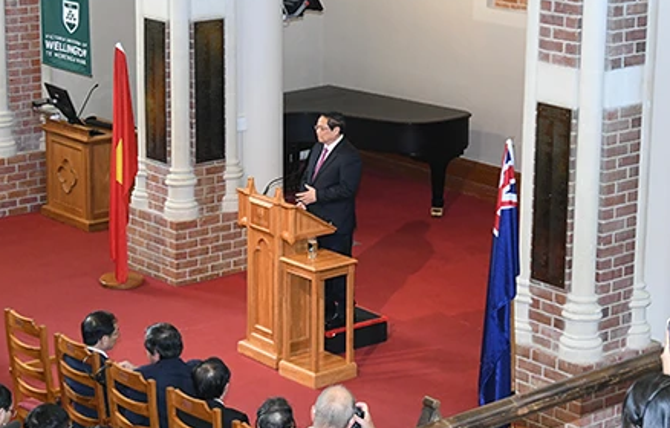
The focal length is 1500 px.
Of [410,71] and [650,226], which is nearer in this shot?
[650,226]

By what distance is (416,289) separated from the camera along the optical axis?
1161cm

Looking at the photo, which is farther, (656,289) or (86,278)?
(86,278)

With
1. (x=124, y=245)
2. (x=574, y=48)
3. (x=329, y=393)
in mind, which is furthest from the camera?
(x=124, y=245)

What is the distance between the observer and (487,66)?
554 inches

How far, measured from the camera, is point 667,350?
5.50 m

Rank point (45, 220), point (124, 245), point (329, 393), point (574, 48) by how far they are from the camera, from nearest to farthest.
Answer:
point (329, 393) < point (574, 48) < point (124, 245) < point (45, 220)

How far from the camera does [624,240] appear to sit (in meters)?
8.72

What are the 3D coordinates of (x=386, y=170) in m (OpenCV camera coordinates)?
(0.51, -0.44, 15.11)

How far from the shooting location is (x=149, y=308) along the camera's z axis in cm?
1110

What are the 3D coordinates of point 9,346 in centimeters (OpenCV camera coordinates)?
(-187, 77, 858)

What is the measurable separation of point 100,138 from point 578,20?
18.3 feet

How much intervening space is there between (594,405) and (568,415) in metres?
0.16

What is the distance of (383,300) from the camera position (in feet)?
37.3

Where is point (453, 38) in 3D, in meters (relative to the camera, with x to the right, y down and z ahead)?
(1.12, -1.67, 14.36)

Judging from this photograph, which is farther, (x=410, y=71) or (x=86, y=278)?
(x=410, y=71)

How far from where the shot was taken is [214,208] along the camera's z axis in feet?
38.3

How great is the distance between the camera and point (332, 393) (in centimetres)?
653

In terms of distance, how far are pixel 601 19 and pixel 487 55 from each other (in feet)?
19.0

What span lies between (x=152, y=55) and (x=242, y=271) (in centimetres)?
187

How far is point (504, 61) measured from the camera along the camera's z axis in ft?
45.6

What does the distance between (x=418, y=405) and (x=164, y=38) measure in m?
3.68

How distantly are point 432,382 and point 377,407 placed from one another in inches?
21.7
